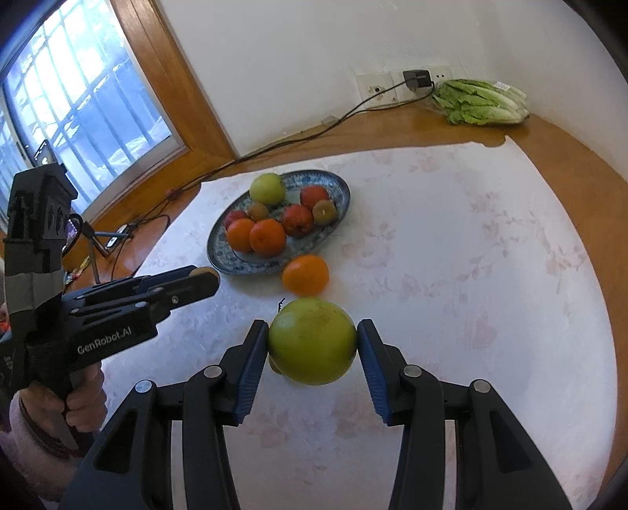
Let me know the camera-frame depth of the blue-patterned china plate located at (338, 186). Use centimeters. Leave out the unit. 26.5
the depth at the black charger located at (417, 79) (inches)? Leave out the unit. 14.7
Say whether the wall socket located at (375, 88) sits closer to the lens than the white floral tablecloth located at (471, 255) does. No
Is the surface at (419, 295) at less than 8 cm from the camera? No
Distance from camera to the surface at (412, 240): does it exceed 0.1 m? Yes
